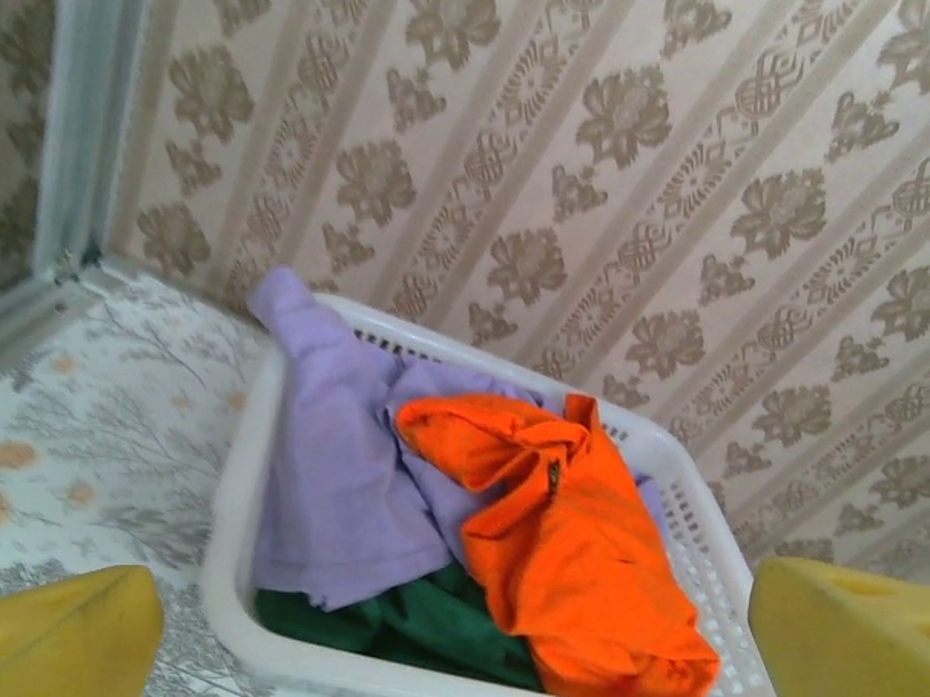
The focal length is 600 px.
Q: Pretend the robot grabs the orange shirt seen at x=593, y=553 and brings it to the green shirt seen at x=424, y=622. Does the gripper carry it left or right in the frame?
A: Left.
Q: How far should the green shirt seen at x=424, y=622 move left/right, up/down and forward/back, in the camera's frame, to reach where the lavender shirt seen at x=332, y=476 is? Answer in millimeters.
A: 50 millimeters left / 75 millimeters up / 9 millimeters forward.
